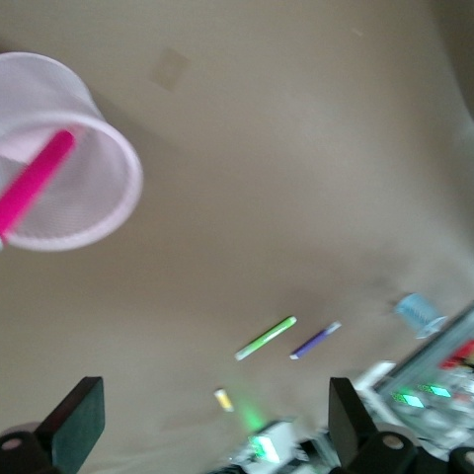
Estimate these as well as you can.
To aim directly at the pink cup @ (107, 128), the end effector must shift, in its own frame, up.
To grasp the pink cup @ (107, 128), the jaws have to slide left.
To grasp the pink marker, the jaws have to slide left.
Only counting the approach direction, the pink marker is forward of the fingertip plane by 0.06 m.
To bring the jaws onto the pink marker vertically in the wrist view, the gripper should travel 0.09 m up.
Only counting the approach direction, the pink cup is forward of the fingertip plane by 0.05 m.
